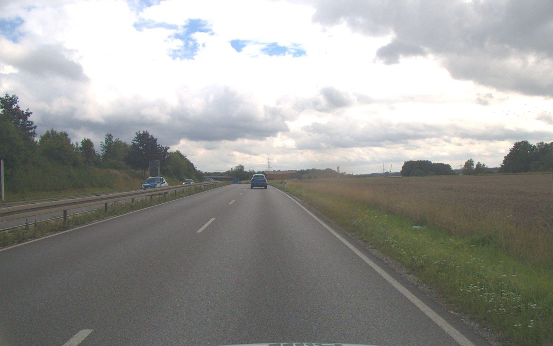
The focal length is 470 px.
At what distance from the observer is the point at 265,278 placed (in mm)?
6781

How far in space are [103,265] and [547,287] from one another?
6.57 metres

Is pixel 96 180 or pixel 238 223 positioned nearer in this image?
pixel 238 223

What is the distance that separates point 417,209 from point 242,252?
9719 mm

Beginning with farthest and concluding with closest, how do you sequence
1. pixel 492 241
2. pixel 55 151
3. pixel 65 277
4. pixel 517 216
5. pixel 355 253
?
pixel 55 151
pixel 517 216
pixel 492 241
pixel 355 253
pixel 65 277

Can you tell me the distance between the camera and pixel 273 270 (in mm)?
7497

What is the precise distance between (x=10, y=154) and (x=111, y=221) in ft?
121

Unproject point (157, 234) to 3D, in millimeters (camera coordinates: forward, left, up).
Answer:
(11989, 3177, -1571)

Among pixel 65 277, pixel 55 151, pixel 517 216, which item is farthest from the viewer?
pixel 55 151

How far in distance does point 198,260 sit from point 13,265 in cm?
320

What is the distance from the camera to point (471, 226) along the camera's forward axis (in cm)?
1289

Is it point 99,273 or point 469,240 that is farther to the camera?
point 469,240

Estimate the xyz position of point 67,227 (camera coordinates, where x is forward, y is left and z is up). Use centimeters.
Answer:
(1391, 638, -162)

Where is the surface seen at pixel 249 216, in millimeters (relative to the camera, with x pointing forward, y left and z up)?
(16667, 1121, -1587)

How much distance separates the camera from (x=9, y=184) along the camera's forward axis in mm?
44949

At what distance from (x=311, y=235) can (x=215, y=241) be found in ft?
8.46

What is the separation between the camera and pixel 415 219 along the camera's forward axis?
1665 centimetres

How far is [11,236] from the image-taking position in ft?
40.9

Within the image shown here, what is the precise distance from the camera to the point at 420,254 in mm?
8602

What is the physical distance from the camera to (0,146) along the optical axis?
4015 centimetres

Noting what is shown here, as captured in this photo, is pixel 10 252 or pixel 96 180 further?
pixel 96 180

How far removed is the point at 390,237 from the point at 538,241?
10.1 feet

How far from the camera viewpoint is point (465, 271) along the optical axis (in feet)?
22.2
